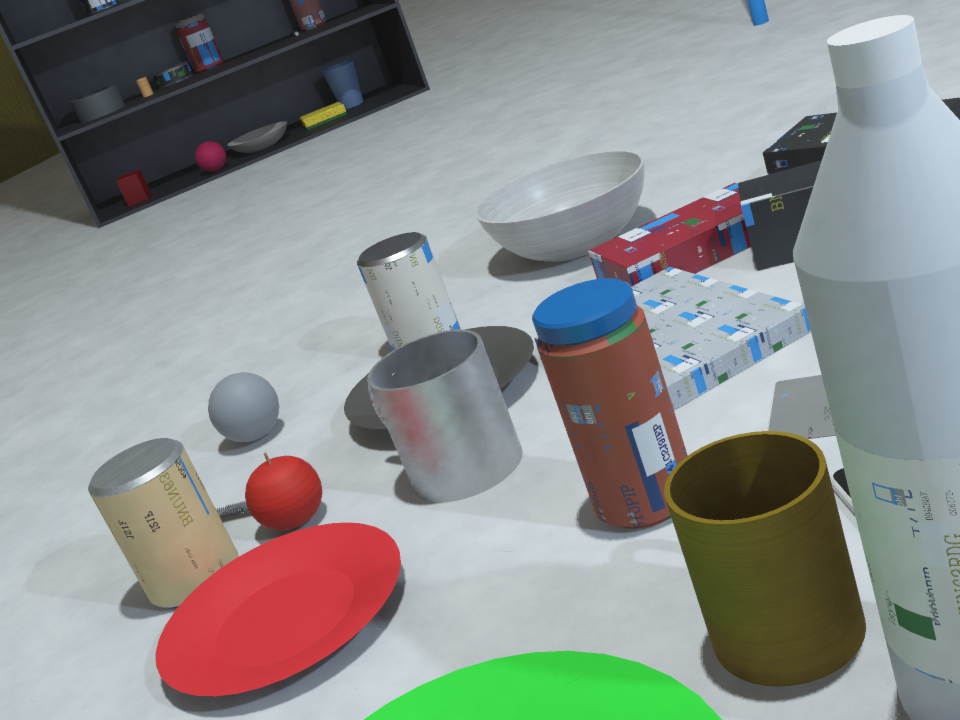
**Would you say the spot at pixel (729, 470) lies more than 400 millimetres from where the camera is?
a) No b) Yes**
b

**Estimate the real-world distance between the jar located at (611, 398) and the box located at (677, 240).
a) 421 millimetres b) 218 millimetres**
a

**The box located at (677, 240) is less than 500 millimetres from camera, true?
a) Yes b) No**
b

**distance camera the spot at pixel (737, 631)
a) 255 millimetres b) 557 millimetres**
b

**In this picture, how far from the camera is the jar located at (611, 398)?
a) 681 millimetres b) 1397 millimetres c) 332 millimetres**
a

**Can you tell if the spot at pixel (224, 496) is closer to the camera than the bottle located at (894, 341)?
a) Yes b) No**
b

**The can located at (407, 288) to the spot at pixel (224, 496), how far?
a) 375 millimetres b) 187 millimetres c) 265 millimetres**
c

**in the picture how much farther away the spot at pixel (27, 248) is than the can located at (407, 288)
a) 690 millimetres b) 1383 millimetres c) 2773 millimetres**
b

